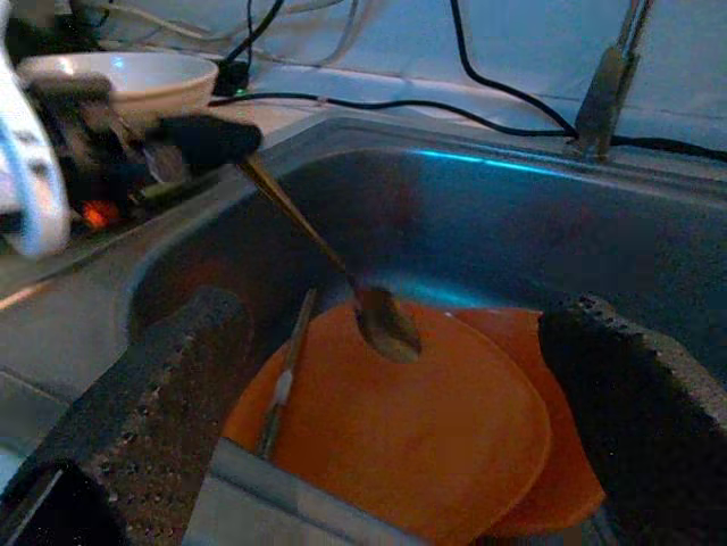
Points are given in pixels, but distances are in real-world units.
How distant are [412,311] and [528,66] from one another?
0.883ft

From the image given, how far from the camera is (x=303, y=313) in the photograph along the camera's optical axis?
429 mm

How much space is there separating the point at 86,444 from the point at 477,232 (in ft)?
1.399

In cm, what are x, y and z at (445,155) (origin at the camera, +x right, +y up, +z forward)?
(8.2, 11.0, 43.0)

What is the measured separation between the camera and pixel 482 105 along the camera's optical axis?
475mm

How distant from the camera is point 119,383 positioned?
0.064 metres

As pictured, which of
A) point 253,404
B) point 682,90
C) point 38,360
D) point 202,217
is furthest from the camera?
point 682,90

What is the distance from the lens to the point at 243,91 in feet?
1.844

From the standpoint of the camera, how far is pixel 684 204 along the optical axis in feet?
1.202

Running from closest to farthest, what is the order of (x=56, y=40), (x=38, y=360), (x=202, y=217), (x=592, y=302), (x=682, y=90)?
1. (x=592, y=302)
2. (x=38, y=360)
3. (x=202, y=217)
4. (x=682, y=90)
5. (x=56, y=40)

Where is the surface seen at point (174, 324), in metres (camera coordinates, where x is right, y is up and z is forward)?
(-0.032, -0.009, 0.078)

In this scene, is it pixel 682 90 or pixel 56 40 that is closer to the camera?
pixel 682 90

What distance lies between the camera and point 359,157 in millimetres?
432

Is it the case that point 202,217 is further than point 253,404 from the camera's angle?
No

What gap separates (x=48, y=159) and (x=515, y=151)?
376mm

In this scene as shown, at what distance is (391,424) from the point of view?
309 mm

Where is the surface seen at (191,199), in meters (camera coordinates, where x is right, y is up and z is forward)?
(-0.114, 0.049, 0.310)

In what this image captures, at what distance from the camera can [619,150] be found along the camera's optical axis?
17.19 inches

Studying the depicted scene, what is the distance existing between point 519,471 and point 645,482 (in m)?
0.216

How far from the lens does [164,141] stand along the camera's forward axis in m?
0.229

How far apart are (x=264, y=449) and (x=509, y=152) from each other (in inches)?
12.96

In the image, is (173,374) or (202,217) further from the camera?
(202,217)

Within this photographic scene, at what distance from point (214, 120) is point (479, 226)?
28.8cm
